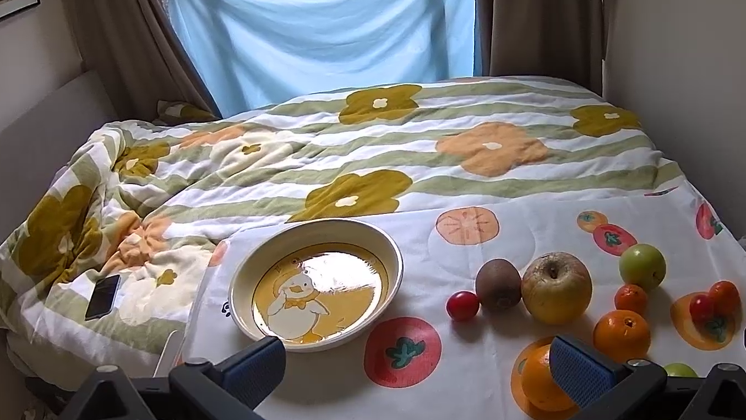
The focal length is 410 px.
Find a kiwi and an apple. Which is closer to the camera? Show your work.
Kiwi: pixel (499, 282), depth ≈ 41.1 cm
Apple: pixel (556, 282), depth ≈ 37.0 cm
Depths: 37.0 < 41.1
Answer: apple
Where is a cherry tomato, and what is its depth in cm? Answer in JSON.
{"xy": [462, 305], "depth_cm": 40.8}
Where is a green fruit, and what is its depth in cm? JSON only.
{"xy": [642, 264], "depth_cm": 39.6}
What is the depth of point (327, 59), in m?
1.589
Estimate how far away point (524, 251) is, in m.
0.489
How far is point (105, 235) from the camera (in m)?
0.843
